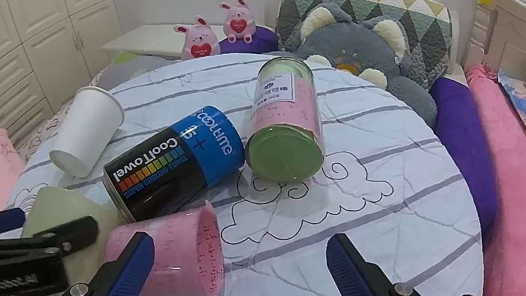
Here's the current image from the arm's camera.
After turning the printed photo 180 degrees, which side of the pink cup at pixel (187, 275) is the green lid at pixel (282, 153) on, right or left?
Left
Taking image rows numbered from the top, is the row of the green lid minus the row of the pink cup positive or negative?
Negative
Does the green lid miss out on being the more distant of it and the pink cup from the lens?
No
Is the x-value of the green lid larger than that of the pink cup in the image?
Yes
